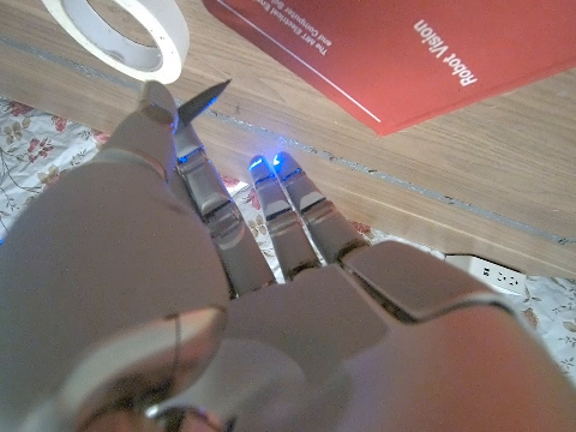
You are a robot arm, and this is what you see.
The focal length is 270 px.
Operator: Checking: how far is the red notebook at (381, 54) from my camera right now?
(a) 9.8 centimeters
(b) 15.8 centimeters
Robot: b
Operator: Is the distance from the camera to point (199, 85) smaller than the distance from the camera to point (538, 87)?
(a) Yes
(b) No
Robot: b
Operator: which is deeper point (379, 172) or point (141, 17)
(a) point (379, 172)
(b) point (141, 17)
Robot: a
Operator: Taking depth into account, what's the distance between point (475, 184) and the red notebook at (381, 54)?
(a) 25.6 centimeters
(b) 16.7 centimeters
(c) 39.4 centimeters
Robot: a
Operator: Tell me the distance between point (78, 55) and point (538, 87).
(a) 155.4 centimeters
(b) 23.5 centimeters
(c) 44.0 centimeters
(d) 82.7 centimeters
Robot: c
Operator: Estimate how far from the lens point (78, 55) is.
(a) 11.4 centimeters
(b) 18.4 centimeters
(c) 7.0 centimeters
(d) 29.9 centimeters
Robot: d
Operator: Could you estimate how far point (475, 184) is from the camera?
(a) 34.7 centimeters
(b) 51.1 centimeters
Robot: a
